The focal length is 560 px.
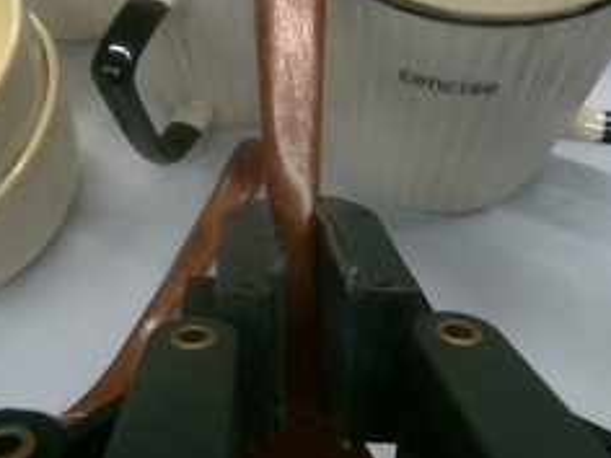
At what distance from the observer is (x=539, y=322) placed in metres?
0.194

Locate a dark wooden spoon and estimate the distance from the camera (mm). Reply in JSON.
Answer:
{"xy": [291, 76], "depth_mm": 95}

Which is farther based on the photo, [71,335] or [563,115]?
[71,335]

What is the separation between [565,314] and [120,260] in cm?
15.6

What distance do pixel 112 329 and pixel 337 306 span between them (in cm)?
13.6

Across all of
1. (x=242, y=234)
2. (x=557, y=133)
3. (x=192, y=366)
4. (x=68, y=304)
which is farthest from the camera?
(x=68, y=304)

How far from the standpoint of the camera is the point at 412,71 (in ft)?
0.469

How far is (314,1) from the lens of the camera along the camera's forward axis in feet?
0.306

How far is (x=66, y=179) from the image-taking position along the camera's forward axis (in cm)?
18.7

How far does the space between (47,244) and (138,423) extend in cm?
17.7

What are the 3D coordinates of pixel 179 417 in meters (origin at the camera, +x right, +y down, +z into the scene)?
(-0.013, 0.019, 0.057)

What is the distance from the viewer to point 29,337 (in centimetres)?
19.5

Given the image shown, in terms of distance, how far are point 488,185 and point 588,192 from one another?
0.049 m

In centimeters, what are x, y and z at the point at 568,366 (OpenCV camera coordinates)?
(8.2, 4.3, 18.8)

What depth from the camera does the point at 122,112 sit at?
160mm

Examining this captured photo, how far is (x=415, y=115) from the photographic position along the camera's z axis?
0.518ft

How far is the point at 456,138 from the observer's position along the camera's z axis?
6.40 inches

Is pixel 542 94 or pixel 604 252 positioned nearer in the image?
pixel 542 94
